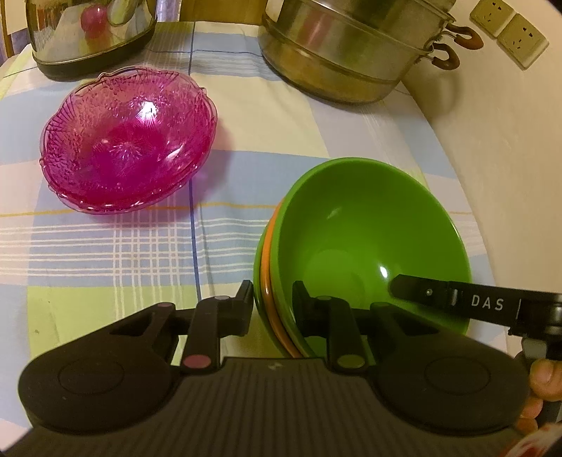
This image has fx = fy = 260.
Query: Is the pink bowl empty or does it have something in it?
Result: Empty
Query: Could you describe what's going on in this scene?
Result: A black gripper is positioned at a green bowl that is tipped on its side, with an orange rim showing behind it, on a table with a pastel cloth. A clear pink bowl sits to the left, and shiny metal cookware stands along the back. Part of a hand is visible at the right edge, and there are outlets on the wall above.
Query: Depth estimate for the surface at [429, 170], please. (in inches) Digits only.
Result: 15.1
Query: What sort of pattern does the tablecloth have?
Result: Plaid checks and stripes
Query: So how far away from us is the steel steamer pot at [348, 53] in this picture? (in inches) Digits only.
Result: 11.0
